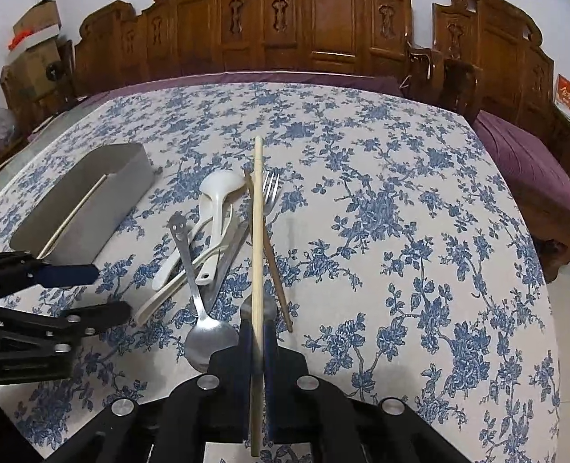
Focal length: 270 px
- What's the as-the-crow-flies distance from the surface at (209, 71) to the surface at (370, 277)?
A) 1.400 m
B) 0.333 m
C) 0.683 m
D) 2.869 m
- A
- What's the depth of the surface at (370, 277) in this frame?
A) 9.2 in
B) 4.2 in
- A
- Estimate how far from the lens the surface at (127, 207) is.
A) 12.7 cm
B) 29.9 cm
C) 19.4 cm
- B
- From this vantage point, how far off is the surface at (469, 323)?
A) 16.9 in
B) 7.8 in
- B
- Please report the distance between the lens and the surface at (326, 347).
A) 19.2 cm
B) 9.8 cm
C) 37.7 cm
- A
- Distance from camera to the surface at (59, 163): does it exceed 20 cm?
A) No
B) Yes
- B
